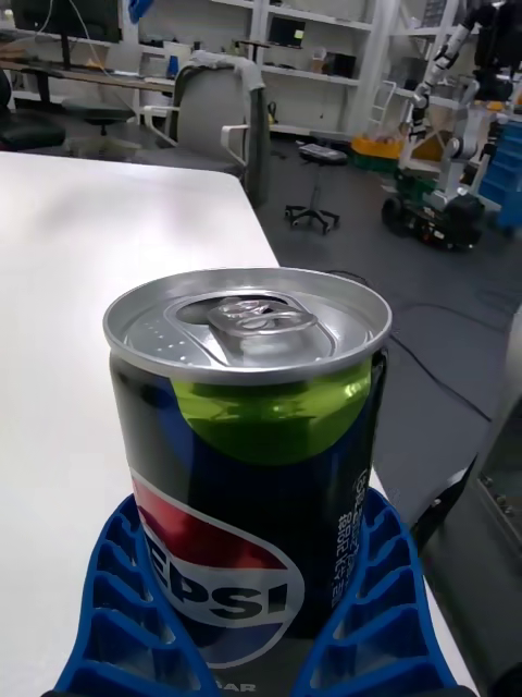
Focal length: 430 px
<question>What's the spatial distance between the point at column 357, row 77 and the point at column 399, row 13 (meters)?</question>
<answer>0.69</answer>
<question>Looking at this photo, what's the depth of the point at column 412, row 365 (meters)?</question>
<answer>1.84</answer>
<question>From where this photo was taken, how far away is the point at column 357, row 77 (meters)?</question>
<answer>4.88</answer>
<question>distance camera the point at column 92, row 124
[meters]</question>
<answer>3.35</answer>
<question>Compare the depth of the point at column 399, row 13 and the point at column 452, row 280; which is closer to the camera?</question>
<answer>point at column 452, row 280</answer>
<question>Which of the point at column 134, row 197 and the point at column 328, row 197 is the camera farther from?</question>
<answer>point at column 328, row 197</answer>
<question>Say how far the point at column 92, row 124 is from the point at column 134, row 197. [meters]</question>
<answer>3.42</answer>
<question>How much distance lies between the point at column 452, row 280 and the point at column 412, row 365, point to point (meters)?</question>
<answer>1.08</answer>
